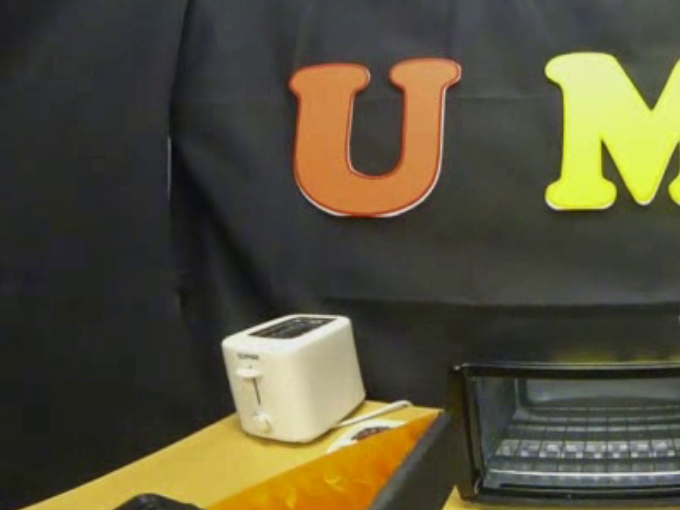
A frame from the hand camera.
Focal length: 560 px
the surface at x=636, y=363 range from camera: 0.42 m.
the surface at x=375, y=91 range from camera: 0.92 m.
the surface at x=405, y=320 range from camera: 0.91 m.
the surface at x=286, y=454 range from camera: 0.70 m.
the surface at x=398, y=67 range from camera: 0.90 m.
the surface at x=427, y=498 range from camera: 0.13 m.
